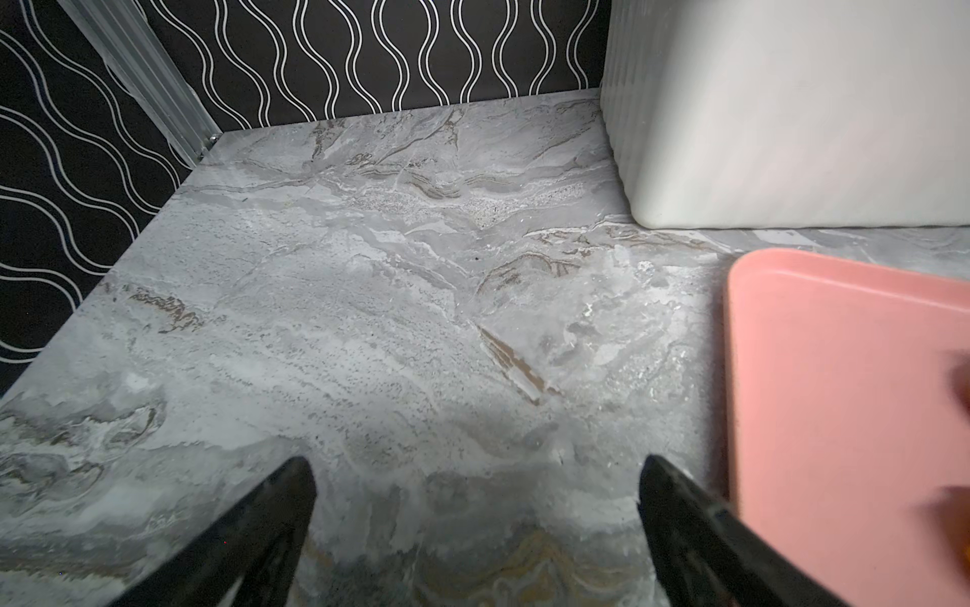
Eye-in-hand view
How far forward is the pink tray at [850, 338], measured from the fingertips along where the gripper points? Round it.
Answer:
7 centimetres
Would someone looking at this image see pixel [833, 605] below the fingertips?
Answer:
yes
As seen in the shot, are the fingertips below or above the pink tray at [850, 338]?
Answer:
below
